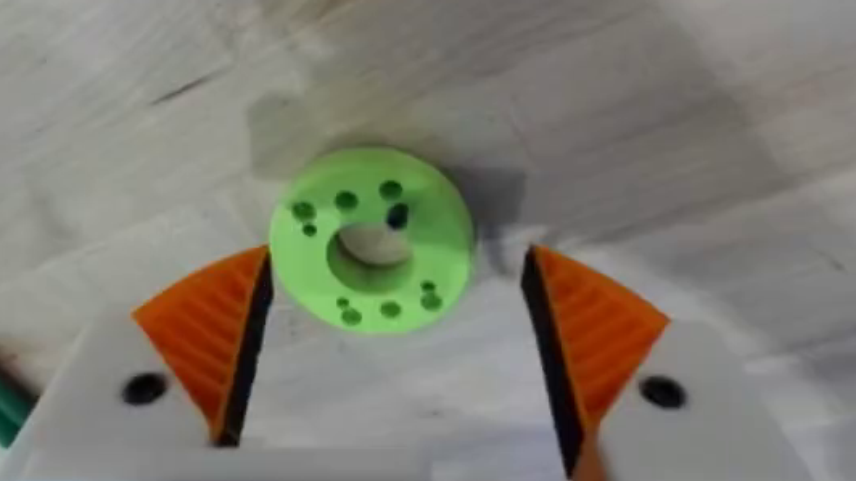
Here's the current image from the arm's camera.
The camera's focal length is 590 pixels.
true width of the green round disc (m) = 0.087
